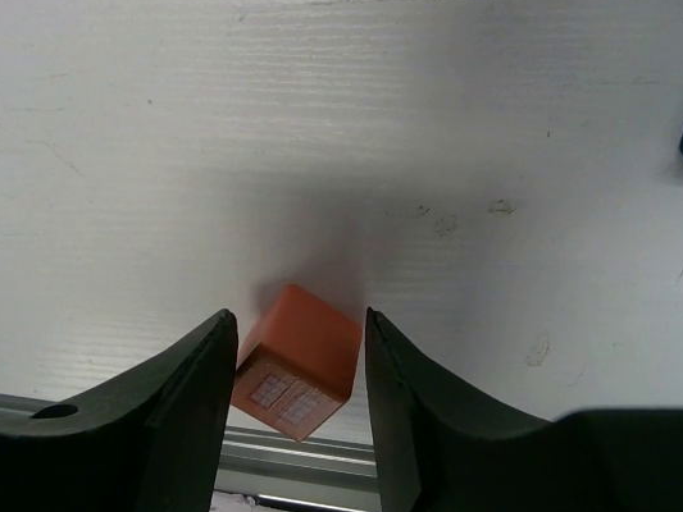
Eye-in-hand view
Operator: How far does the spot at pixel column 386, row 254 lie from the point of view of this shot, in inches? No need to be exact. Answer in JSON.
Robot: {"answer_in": 6}
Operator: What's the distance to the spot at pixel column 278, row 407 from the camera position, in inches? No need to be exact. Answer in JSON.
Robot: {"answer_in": 5}
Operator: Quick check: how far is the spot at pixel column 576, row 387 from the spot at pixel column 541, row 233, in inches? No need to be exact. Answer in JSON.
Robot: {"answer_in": 2}
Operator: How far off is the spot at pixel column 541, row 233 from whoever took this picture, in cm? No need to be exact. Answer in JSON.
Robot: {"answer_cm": 13}
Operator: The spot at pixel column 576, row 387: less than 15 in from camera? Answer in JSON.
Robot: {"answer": true}
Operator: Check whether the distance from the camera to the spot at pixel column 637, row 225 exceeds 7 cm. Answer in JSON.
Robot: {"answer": true}
